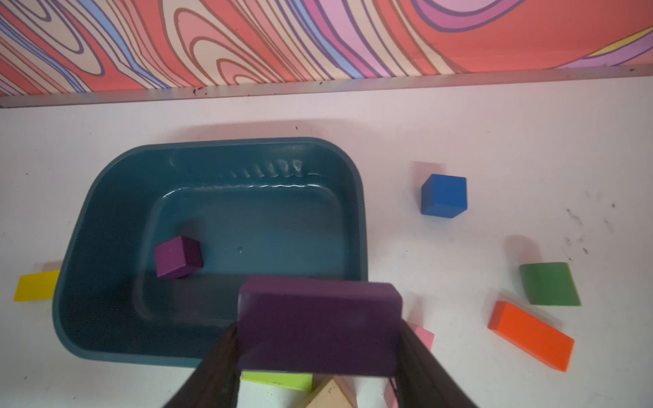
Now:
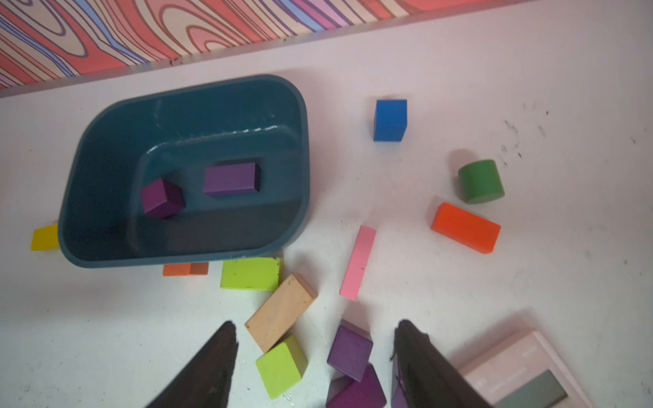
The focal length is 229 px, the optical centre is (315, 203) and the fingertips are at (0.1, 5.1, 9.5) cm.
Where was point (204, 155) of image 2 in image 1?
[228, 206]
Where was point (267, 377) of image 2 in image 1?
out of view
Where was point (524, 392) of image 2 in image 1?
out of view
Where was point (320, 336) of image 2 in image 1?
out of view
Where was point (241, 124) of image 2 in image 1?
[275, 178]
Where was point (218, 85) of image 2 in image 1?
[256, 142]
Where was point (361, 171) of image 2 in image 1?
[408, 248]
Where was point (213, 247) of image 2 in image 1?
[234, 322]
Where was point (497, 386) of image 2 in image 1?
out of view
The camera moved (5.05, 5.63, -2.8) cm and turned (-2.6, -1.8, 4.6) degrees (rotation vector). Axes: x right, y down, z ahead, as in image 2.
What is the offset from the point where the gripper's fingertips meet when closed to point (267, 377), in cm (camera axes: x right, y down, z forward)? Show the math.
Match in image 1: out of view, so can't triangulate
Depth ≈ 19.0 cm
Right of the camera ≈ -3.9 cm
Down from the camera ≈ 13.5 cm
From the fingertips = (right, down, depth) − fingertips = (-3.9, 13.5, 19.0) − (0.1, 5.1, 9.5) = (-4.0, 8.4, 9.5) cm
Would closing now pinch that exact spot? no
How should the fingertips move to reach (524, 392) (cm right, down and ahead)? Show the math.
Match in image 1: out of view, so can't triangulate
Depth ≈ 17.0 cm
Right of the camera ≈ 15.6 cm
Down from the camera ≈ 13.1 cm
From the fingertips = (right, down, depth) − fingertips = (15.6, 13.1, 17.0) − (0.1, 5.1, 9.5) = (15.5, 8.0, 7.5) cm
Would closing now pinch that exact spot? no
